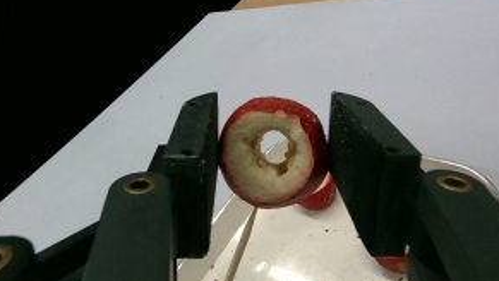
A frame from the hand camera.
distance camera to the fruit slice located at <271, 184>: 0.08 meters
